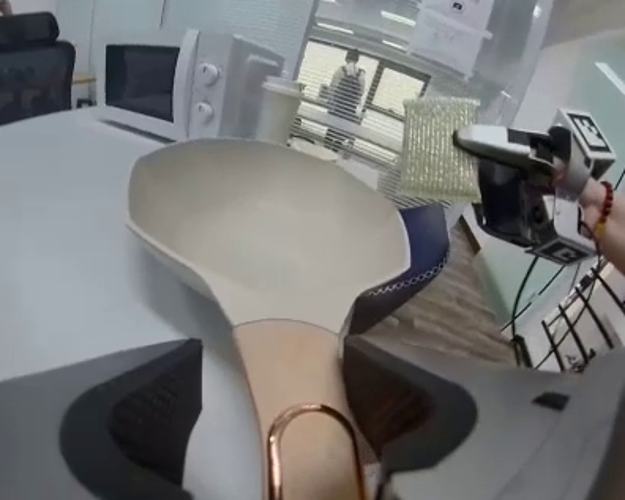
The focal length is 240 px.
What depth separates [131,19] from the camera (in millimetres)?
941

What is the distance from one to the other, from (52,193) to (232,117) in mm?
369

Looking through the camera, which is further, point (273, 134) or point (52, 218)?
point (273, 134)

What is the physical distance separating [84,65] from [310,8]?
2.182 m

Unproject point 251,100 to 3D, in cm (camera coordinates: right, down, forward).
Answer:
(-12.7, -33.9, 46.1)

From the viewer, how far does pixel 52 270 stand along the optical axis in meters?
0.158

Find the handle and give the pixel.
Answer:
(289,414)

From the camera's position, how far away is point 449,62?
34.55 inches

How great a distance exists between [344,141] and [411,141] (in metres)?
1.081

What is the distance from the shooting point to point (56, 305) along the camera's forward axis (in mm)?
140

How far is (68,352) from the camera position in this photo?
0.124 meters

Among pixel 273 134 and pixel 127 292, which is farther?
pixel 273 134

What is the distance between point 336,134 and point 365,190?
3.469 ft

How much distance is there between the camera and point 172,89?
373 mm

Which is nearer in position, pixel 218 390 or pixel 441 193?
pixel 218 390

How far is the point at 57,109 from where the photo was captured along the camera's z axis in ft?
1.883

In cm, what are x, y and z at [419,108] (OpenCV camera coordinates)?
(13.5, -16.7, 25.5)

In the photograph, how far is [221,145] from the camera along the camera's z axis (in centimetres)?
30.4
